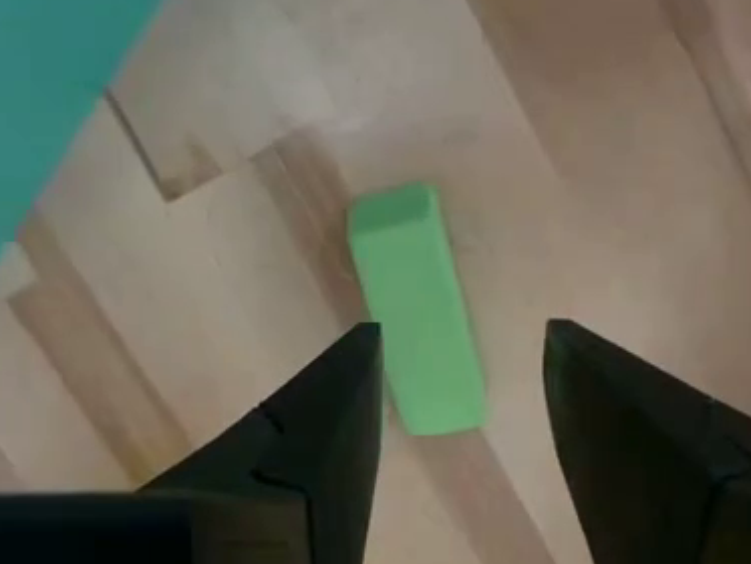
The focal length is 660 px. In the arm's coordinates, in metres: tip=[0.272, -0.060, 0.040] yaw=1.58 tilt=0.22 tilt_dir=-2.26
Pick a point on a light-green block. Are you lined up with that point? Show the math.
Light-green block: pixel (417, 335)
Spot straight below the gripper: (492, 275)
Offset right in the image ≈ -0.016 m
Offset up in the image ≈ -0.013 m
Image right, in the arm's axes = (cos(yaw), sin(yaw)) = (cos(1.58), sin(1.58)) = (-0.009, 1.000)
Image up, in the arm's axes = (-sin(yaw), cos(yaw)) = (-1.000, -0.009)
Move = offset right · image right + offset up · image up = -0.016 · (-0.009, 1.000) + (-0.013) · (-1.000, -0.009) = (0.013, -0.016) m
Target = tip + move = (0.272, -0.060) + (0.013, -0.016) = (0.285, -0.076) m
Length of the move = √(0.013² + (-0.016)²) = 0.021 m
Lined up (within 0.02 m)? 0.021 ≥ 0.02, so no
